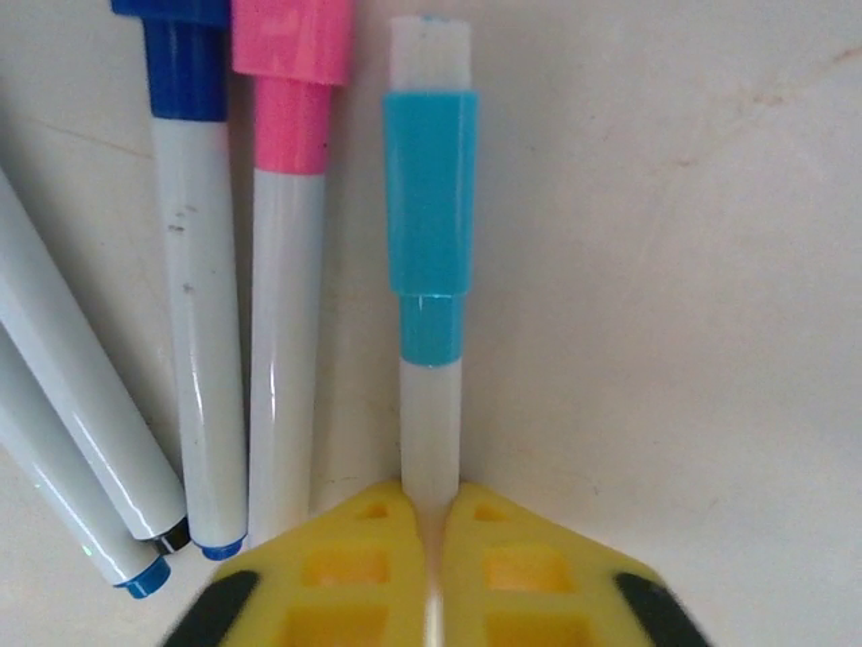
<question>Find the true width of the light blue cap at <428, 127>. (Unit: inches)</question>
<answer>I'd put it at 0.4 inches.</answer>
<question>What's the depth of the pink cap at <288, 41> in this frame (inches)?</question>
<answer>I'd say 2.3 inches.</answer>
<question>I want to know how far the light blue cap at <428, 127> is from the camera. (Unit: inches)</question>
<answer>The camera is 2.4 inches from the light blue cap at <428, 127>.</answer>
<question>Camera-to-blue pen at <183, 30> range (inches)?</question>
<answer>About 2.3 inches from the camera.</answer>
